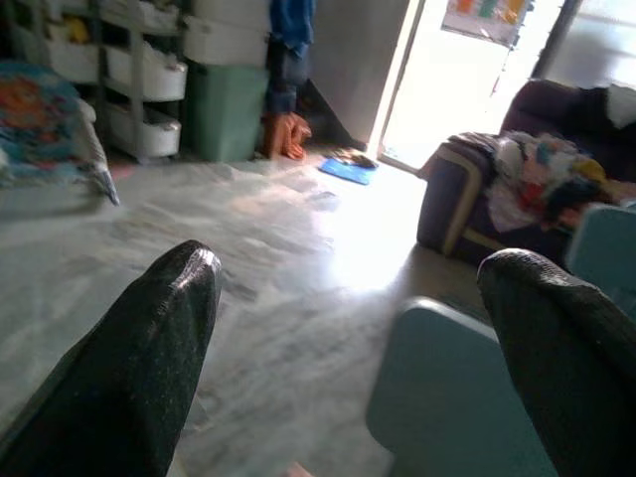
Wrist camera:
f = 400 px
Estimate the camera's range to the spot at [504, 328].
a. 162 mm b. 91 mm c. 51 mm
b

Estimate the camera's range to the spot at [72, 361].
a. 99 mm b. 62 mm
b

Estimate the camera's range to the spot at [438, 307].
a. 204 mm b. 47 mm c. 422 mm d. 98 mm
c

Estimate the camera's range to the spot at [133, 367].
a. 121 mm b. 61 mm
b

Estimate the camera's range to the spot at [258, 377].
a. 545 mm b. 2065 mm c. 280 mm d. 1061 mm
d

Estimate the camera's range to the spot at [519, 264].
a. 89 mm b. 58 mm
a

